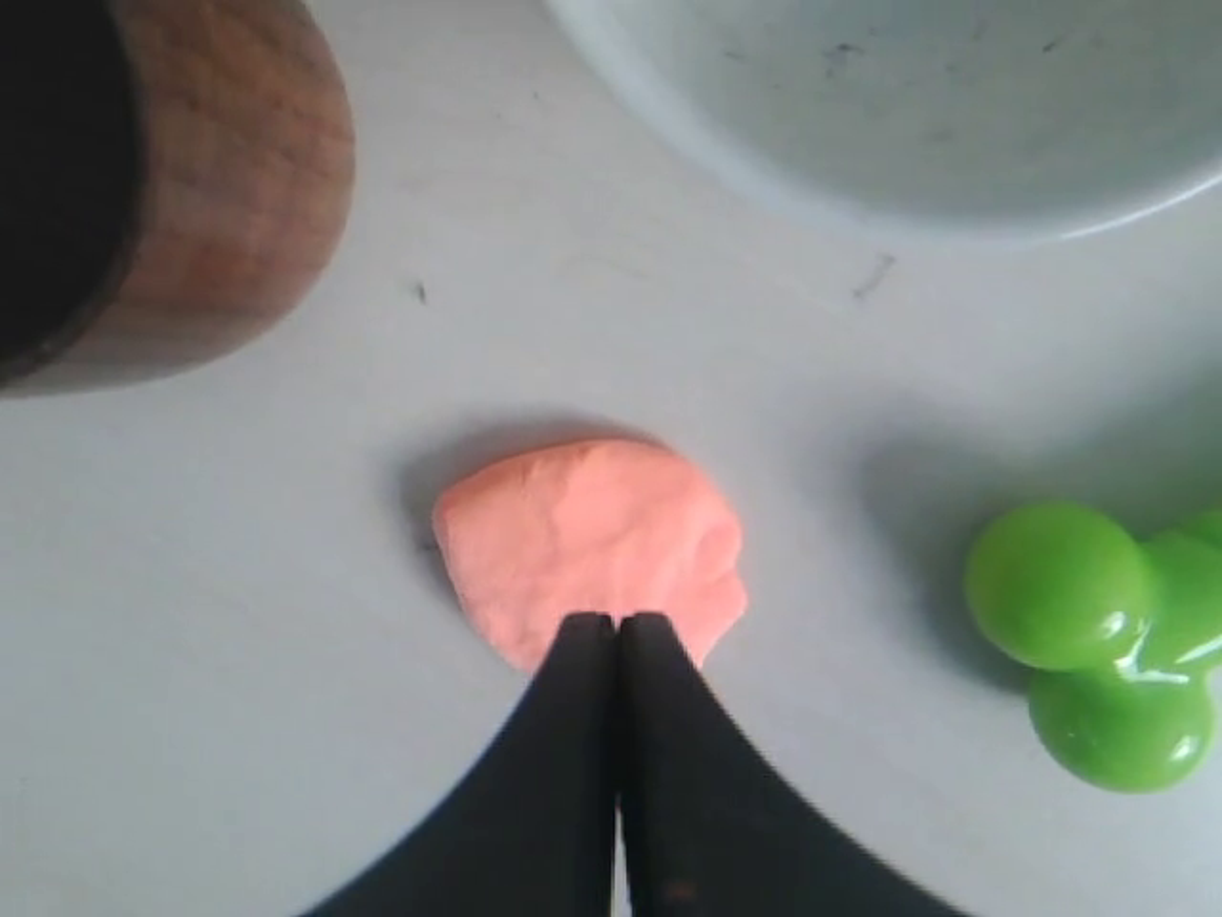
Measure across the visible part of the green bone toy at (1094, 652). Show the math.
Physical size ≈ 5.1 cm
Opposite edges: (1094, 511), (1094, 782)
Apparent size = 782 − 511 = 271 px
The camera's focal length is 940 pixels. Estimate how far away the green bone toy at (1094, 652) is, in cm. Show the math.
Distance from the camera = focal length × physical size ÷ apparent size = 940 × 5.1 ÷ 271 = 17.7 cm
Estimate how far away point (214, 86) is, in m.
0.12
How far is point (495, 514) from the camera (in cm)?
18.6
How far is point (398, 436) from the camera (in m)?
0.19
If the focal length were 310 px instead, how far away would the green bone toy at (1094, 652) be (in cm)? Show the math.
Distance from the camera = focal length × physical size ÷ apparent size = 310 × 5.1 ÷ 271 = 5.8 cm
